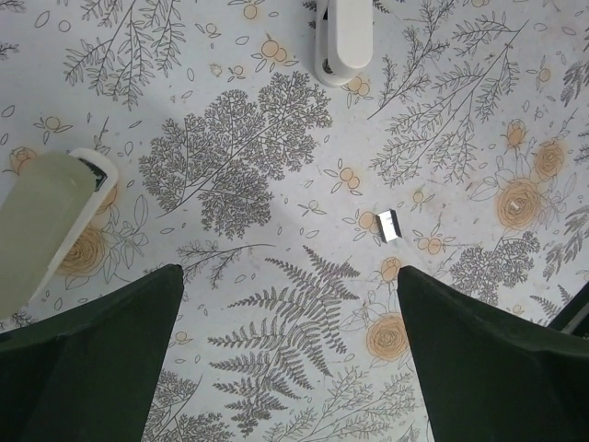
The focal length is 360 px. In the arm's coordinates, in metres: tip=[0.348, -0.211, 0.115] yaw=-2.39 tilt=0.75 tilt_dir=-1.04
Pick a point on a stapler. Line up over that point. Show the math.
Stapler: at (344, 20)
Where the gripper would land: (260, 231)
Error right in the picture ≈ 0.044 m
Error up in the picture ≈ 0.123 m
Picture right, in the arm's axes = (cos(yaw), sin(yaw)) = (cos(-2.39), sin(-2.39)) = (-0.731, -0.683)
Picture up, in the arm's axes = (-sin(yaw), cos(yaw)) = (0.683, -0.731)
Move = error right · picture right + error up · picture up = 0.044 · (-0.731, -0.683) + 0.123 · (0.683, -0.731) = (0.052, -0.120) m
Goal = tip + move = (0.348, -0.211) + (0.052, -0.120) = (0.400, -0.331) m
Distance to move = √(0.052² + (-0.120)²) = 0.131 m
Lined up to begin with (within 0.02 m)? 0.131 ≥ 0.02, so no
